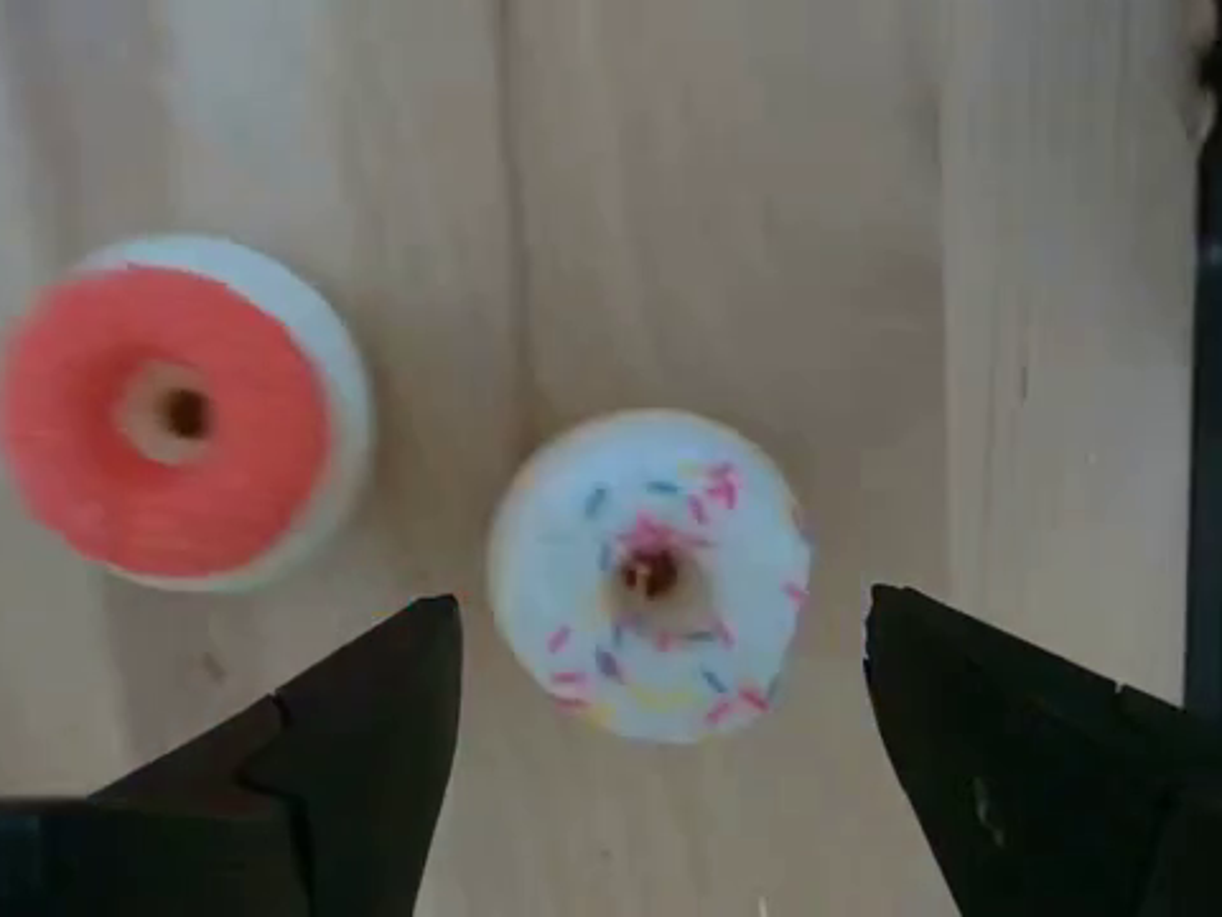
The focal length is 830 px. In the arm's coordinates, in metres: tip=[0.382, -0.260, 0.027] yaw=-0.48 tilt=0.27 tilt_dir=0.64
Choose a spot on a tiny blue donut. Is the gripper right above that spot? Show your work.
Tiny blue donut: at (653, 551)
Going straight down, the gripper lands at: (646, 595)
Offset right in the picture ≈ 0.000 m
Offset up in the picture ≈ 0.006 m
Picture right, in the arm's axes = (cos(yaw), sin(yaw)) = (cos(-0.48), sin(-0.48)) = (0.887, -0.462)
Picture up, in the arm's axes = (-sin(yaw), cos(yaw)) = (0.462, 0.887)
Move = offset right × picture right + offset up × picture up = 0.000 × (0.887, -0.462) + 0.006 × (0.462, 0.887) = (0.003, 0.005) m
New position = tip + move = (0.382, -0.260) + (0.003, 0.005) = (0.385, -0.255) m
Length of the move = √(0.003² + 0.005²) = 0.006 m
Lined up (within 0.02 m)? 0.006 < 0.02, so yes
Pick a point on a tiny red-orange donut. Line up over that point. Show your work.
Tiny red-orange donut: at (171, 520)
Going straight down, the gripper lands at: (646, 595)
Offset right in the picture ≈ -0.064 m
Offset up in the picture ≈ 0.012 m
Picture right, in the arm's axes = (cos(yaw), sin(yaw)) = (cos(-0.48), sin(-0.48)) = (0.887, -0.462)
Picture up, in the arm's axes = (-sin(yaw), cos(yaw)) = (0.462, 0.887)
Move = offset right × picture right + offset up × picture up = -0.064 × (0.887, -0.462) + 0.012 × (0.462, 0.887) = (-0.051, 0.040) m
New position = tip + move = (0.382, -0.260) + (-0.051, 0.040) = (0.331, -0.220) m
Length of the move = √((-0.051)² + 0.040²) = 0.065 m
Lined up before the move (within 0.02 m)? 0.065 ≥ 0.02, so no
